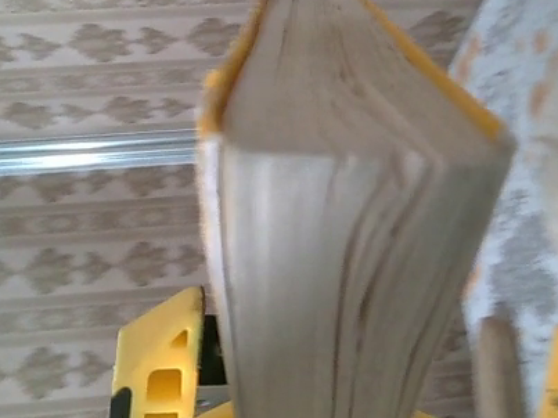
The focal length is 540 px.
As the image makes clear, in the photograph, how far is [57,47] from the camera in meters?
0.646

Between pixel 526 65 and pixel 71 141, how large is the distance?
2.088 ft

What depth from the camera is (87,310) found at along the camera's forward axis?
2.500ft

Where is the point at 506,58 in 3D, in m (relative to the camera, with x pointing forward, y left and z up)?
(0.536, -0.229, 0.152)

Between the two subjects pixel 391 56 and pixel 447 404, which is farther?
pixel 447 404

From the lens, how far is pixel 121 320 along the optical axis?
29.81 inches

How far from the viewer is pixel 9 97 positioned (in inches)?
28.52

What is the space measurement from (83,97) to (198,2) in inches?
9.42

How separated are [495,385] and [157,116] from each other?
0.570 m

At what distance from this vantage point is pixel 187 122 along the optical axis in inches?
32.18

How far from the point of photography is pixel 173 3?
0.597m

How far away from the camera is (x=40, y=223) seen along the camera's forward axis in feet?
2.654

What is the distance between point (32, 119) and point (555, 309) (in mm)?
703

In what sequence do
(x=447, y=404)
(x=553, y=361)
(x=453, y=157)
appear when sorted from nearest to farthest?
(x=453, y=157), (x=553, y=361), (x=447, y=404)

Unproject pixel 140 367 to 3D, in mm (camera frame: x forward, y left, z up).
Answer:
(171, 43, -50)

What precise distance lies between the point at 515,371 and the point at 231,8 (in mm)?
496

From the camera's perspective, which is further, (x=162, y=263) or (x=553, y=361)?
(x=162, y=263)

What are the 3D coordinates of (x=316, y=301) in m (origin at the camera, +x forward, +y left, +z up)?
(0.049, -0.003, -0.008)

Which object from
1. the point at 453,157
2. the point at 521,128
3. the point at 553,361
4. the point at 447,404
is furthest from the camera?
the point at 447,404

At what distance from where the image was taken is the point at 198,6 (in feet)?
1.982

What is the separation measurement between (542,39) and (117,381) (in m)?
0.459

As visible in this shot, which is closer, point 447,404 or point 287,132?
point 287,132

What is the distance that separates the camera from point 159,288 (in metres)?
0.775
